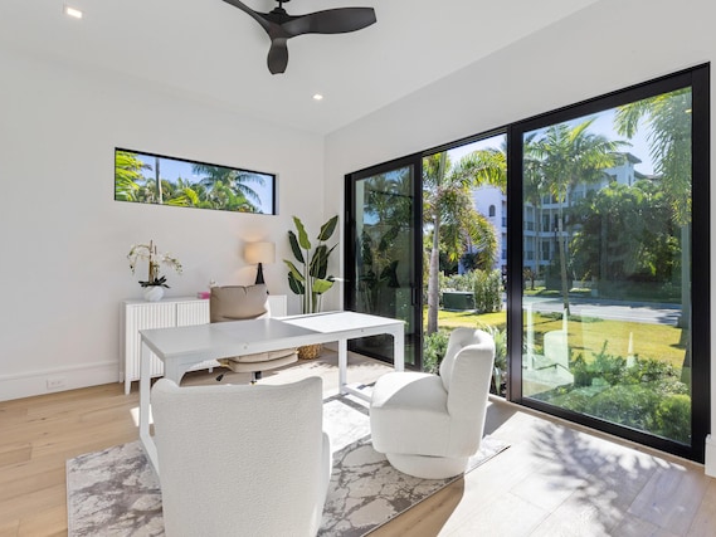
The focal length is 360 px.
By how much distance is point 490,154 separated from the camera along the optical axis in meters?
4.28

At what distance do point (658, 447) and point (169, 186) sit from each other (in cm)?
485

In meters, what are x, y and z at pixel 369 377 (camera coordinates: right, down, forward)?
(0.12, 1.13, 3.73)

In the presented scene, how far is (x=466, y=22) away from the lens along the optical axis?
8.76 feet

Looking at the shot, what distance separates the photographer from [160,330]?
8.10 feet

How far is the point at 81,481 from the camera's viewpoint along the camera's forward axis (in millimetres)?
2015

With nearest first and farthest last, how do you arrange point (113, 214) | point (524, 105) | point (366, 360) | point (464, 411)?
1. point (464, 411)
2. point (524, 105)
3. point (113, 214)
4. point (366, 360)

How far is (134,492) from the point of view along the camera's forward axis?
1917mm

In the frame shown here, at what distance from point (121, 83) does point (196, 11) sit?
5.39 feet

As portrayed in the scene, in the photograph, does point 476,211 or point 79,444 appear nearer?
point 79,444

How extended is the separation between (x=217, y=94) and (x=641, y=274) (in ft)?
13.9

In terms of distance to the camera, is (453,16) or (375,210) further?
(375,210)

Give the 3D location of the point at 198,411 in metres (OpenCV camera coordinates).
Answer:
(-0.46, 0.41, 1.06)

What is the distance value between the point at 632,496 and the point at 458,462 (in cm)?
87

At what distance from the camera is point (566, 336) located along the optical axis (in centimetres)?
271

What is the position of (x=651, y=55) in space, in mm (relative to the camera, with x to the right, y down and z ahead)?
(1853, -1343, 2225)

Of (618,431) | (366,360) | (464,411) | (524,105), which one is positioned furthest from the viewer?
(366,360)

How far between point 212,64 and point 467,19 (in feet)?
7.38

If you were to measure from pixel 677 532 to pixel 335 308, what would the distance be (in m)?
3.94

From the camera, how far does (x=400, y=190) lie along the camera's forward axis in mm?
4153

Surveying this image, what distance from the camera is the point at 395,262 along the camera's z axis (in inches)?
167

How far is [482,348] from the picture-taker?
1.88 metres
